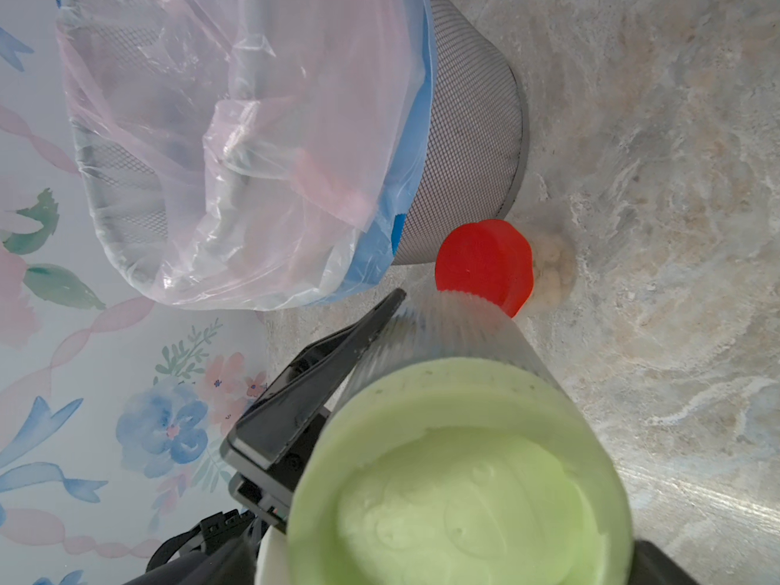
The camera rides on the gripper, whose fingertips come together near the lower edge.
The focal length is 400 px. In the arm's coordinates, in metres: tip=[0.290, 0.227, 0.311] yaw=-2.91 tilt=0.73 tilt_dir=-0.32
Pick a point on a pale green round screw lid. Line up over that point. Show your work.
Pale green round screw lid: pixel (460, 515)
Going straight down, the gripper lands at: (447, 561)
Error right in the picture: about 0.005 m
Error up in the picture: about 0.014 m
Picture right, in the arm's axes = (cos(yaw), sin(yaw)) = (cos(-2.91), sin(-2.91)) = (-0.973, -0.230)
Picture up, in the arm's axes = (-sin(yaw), cos(yaw)) = (0.230, -0.973)
Move = error right * picture right + error up * picture up = 0.005 * (-0.973, -0.230) + 0.014 * (0.230, -0.973) = (-0.002, -0.015) m
Goal = tip + move = (0.290, 0.227) + (-0.002, -0.015) = (0.288, 0.212) m
Length of the move = sqrt((-0.002)^2 + (-0.015)^2) = 0.015 m
Lined up before moving (within 0.02 m)? 0.015 < 0.02, so yes
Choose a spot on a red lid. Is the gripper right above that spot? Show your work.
Red lid: pixel (483, 265)
Going straight down, the gripper lands at: (447, 561)
Error right in the picture: about -0.095 m, ignoring height (the point only appears right of the landing spot because of the viewpoint)
Error up in the picture: about 0.077 m
Picture right, in the arm's axes = (cos(yaw), sin(yaw)) = (cos(-2.91), sin(-2.91)) = (-0.973, -0.230)
Picture up, in the arm's axes = (-sin(yaw), cos(yaw)) = (0.230, -0.973)
Move = error right * picture right + error up * picture up = -0.095 * (-0.973, -0.230) + 0.077 * (0.230, -0.973) = (0.110, -0.053) m
Goal = tip + move = (0.290, 0.227) + (0.110, -0.053) = (0.400, 0.174) m
Length of the move = sqrt(0.110^2 + (-0.053)^2) = 0.122 m
Lined up (within 0.02 m)? 0.122 >= 0.02, so no
